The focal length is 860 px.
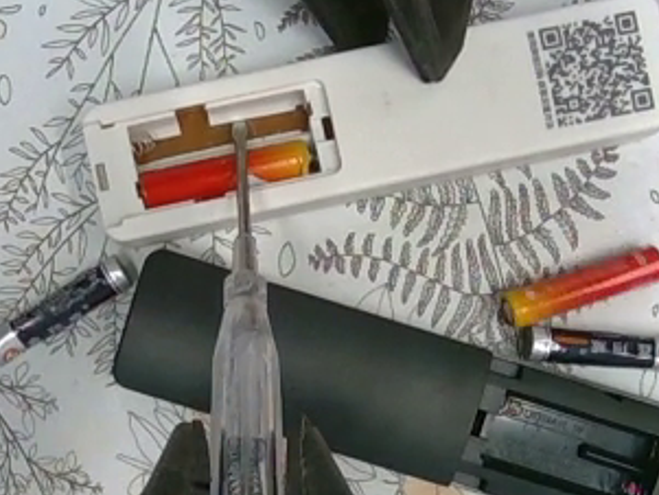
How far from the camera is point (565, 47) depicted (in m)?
0.22

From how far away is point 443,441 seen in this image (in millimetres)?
223

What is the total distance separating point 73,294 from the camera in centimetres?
22.2

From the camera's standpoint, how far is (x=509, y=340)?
23.9 cm

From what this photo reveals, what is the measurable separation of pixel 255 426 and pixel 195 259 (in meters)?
0.11

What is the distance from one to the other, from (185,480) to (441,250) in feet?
0.47

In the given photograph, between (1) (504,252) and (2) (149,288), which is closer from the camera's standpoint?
(2) (149,288)

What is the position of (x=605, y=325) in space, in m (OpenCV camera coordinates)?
(0.075, 0.022, 0.241)

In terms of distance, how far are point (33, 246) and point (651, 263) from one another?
166 millimetres

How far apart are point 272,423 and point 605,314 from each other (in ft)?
0.47

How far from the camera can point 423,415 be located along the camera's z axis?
223mm

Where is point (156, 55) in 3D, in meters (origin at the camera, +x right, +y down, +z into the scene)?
(-0.047, -0.052, 0.237)

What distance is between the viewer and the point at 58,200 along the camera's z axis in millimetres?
232

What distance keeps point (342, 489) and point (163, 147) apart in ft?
0.43

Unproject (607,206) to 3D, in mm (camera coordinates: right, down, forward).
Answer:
(76, -11, 244)

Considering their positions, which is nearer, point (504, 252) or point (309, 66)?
point (309, 66)

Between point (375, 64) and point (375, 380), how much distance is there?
0.261ft

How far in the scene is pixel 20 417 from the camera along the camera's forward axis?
22.7cm

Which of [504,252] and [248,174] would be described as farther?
[504,252]

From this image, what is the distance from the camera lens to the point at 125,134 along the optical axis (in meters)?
0.21

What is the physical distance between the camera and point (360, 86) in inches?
8.64
